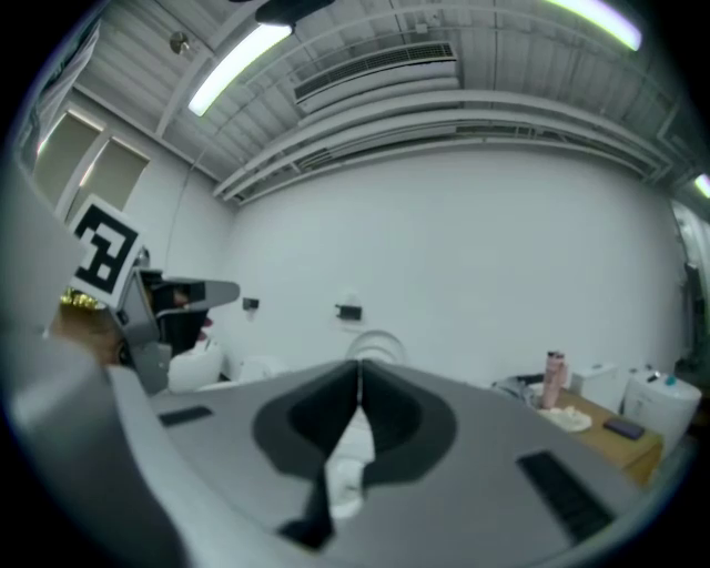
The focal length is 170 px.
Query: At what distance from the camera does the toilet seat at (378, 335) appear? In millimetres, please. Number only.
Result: 901
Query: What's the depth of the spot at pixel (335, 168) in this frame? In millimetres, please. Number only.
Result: 1654
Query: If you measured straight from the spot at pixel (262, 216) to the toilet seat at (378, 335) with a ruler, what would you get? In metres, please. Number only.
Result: 2.13
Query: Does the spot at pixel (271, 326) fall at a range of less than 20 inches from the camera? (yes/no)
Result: no
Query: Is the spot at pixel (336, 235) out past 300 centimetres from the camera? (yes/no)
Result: no
